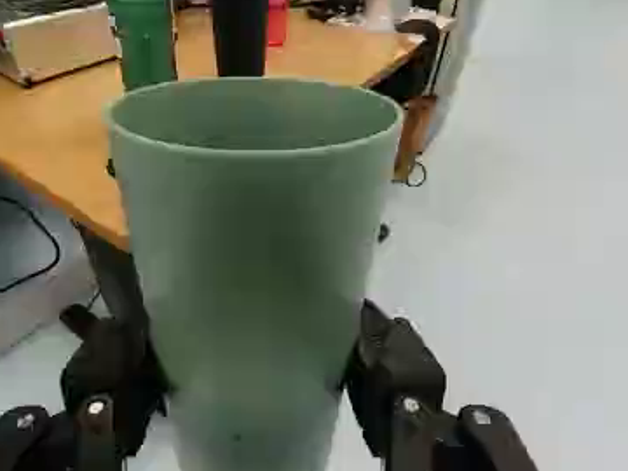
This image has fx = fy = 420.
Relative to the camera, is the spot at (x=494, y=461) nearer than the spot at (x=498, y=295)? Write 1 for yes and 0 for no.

1

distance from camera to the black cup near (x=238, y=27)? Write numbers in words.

Fifty-four centimetres.

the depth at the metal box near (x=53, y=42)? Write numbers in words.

Sixty-three centimetres.

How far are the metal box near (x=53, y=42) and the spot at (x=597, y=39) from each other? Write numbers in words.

Three hundred ninety-three centimetres.

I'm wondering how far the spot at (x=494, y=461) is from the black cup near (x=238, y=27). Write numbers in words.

Fifty-seven centimetres.

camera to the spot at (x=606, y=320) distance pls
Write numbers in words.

One hundred twenty-six centimetres.

